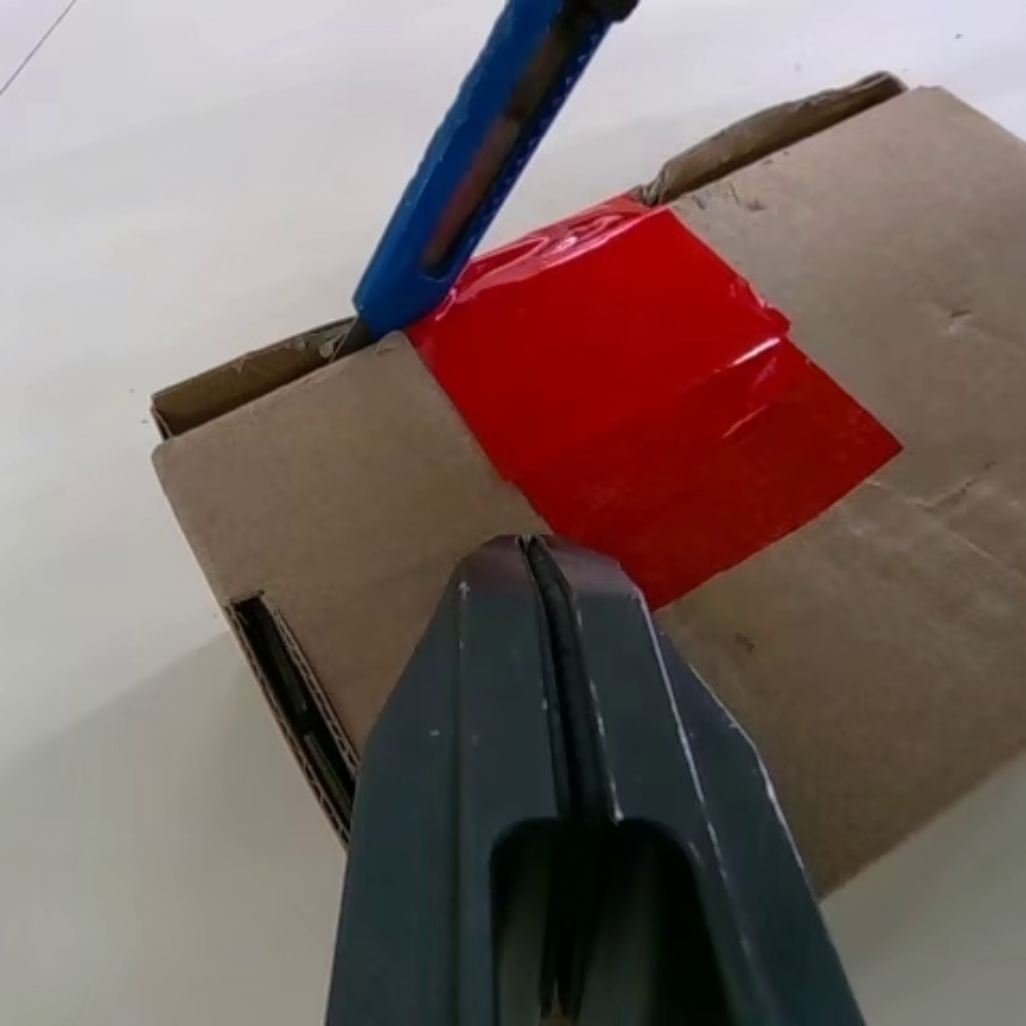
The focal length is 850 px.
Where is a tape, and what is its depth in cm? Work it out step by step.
Pixel: (653, 394)
Endpoints: (509, 247), (773, 541)
Size in pixels = sqrt((773 - 509)^2 + (541 - 247)^2) = 395 px
Physical size: about 5.7 cm
Distance = focal length * physical size / size in pixels = 850 * 5.7 / 395 = 12.3 cm
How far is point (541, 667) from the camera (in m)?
0.067
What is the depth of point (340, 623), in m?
0.103
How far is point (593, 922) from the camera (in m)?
0.061
